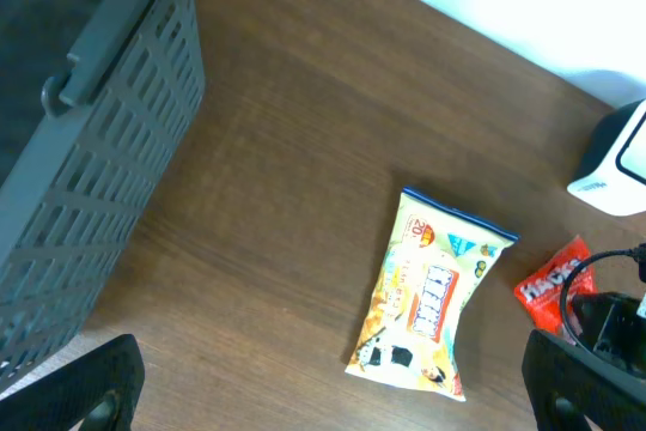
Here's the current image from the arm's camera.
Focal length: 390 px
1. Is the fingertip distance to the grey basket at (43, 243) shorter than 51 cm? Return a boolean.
true
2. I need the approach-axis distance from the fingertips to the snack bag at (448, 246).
~304 mm
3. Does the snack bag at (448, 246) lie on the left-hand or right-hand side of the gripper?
right
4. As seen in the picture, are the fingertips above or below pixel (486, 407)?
above
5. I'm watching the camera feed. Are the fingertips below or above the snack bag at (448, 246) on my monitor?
below
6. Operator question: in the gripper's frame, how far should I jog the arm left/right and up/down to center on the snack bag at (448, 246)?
right 124 mm, then down 148 mm
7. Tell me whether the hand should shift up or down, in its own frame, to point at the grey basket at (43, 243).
down
